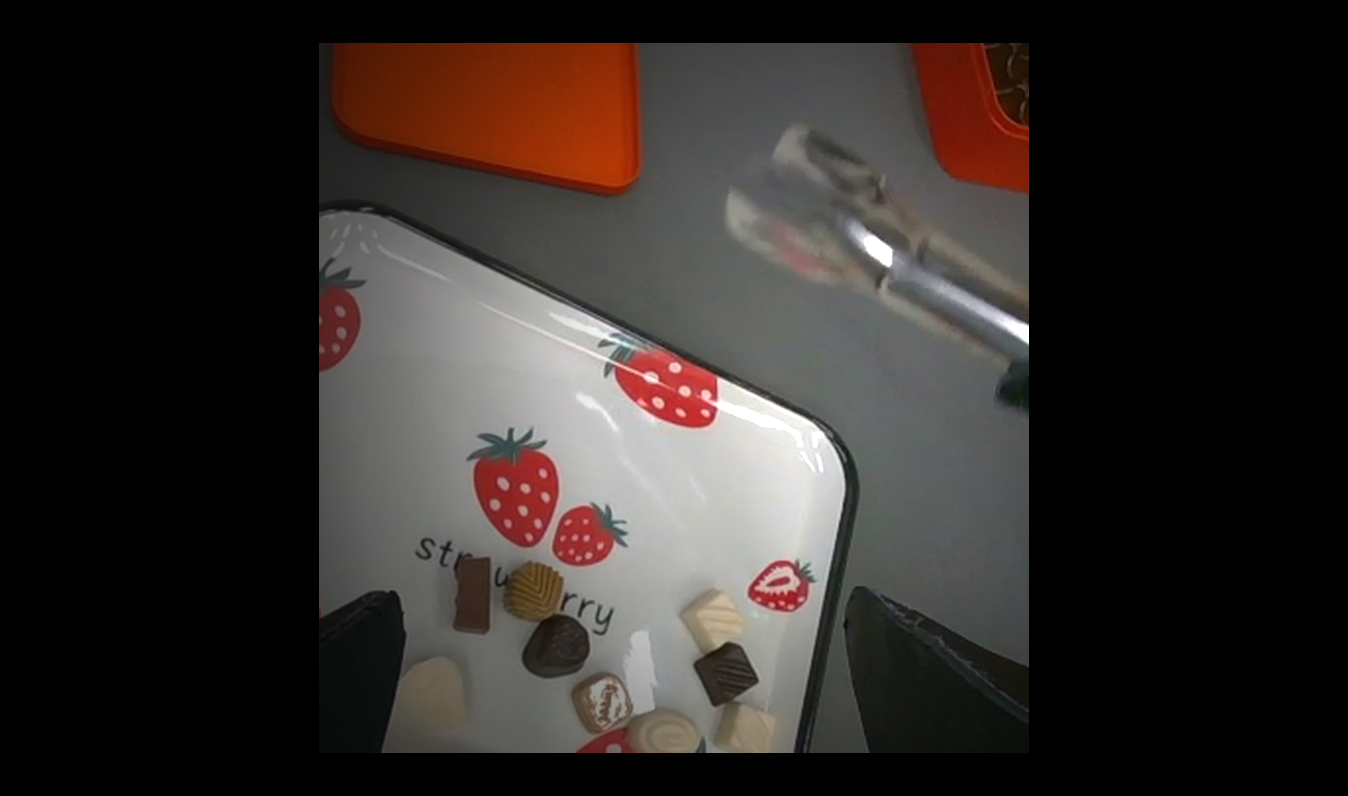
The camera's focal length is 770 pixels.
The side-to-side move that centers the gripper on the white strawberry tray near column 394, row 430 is 5 in to the left.
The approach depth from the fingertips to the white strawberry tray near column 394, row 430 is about 8 in.
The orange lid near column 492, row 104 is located 16 in from the end effector's fingertips.
